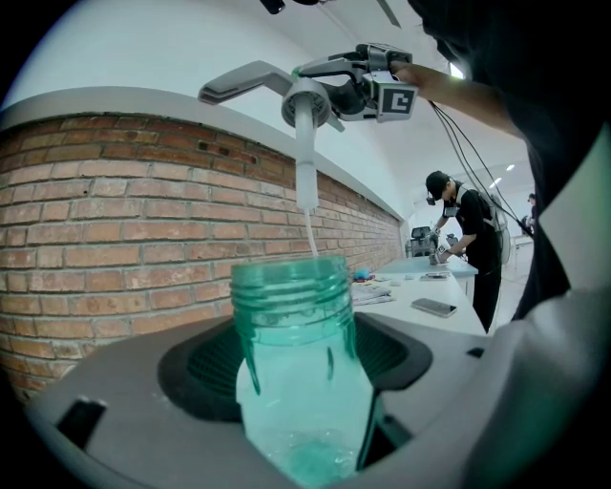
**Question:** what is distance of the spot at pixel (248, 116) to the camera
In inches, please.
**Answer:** The spot at pixel (248, 116) sits about 13.7 inches away.

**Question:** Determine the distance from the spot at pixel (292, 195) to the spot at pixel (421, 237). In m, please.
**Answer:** It's about 2.251 meters.

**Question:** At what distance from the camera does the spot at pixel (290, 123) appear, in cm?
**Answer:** Roughly 17.9 centimeters from the viewpoint.

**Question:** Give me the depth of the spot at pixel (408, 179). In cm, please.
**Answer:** I'd say 240.9 centimeters.

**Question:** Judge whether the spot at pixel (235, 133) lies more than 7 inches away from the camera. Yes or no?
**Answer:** Yes.

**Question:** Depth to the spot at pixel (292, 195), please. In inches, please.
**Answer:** The spot at pixel (292, 195) sits about 24.8 inches away.

